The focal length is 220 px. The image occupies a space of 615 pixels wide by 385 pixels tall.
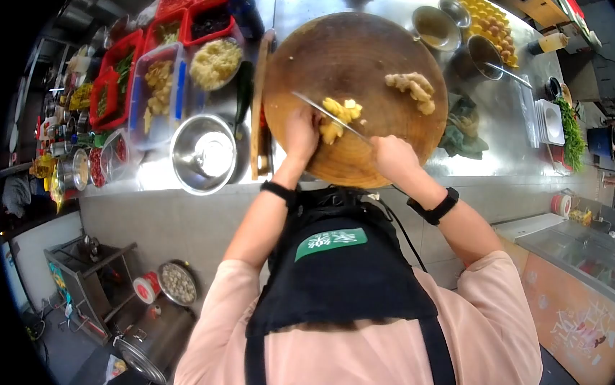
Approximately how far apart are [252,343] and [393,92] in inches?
22.41

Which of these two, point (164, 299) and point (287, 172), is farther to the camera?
point (164, 299)

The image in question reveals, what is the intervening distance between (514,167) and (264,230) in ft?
2.940

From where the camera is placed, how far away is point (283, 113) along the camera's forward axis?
0.516m

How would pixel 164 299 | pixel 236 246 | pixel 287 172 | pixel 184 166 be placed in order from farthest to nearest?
1. pixel 164 299
2. pixel 184 166
3. pixel 287 172
4. pixel 236 246

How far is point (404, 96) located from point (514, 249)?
1.565 meters

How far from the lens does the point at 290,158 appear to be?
1.415 ft

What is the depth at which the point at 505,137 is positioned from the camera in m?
0.548

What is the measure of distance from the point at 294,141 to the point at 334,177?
137mm

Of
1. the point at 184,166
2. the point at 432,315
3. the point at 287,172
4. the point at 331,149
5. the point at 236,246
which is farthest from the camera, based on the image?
the point at 184,166

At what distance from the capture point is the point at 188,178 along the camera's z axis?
54.0 centimetres

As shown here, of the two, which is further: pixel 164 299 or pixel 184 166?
pixel 164 299

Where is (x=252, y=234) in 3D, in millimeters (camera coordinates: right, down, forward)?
(-91, 67, 347)

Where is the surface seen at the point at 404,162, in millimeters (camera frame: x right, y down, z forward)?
(164, -52, 348)

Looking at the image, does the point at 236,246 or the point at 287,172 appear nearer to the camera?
the point at 236,246

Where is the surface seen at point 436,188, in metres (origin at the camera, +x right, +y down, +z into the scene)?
(0.213, -0.007, 0.323)

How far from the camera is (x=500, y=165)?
0.565 metres

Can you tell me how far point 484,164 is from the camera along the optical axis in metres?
0.574

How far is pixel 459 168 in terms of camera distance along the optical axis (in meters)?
0.576

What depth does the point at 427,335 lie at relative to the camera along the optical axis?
0.160 m

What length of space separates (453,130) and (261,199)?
0.545 meters

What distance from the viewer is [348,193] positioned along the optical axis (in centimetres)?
48.6

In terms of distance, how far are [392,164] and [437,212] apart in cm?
11.6
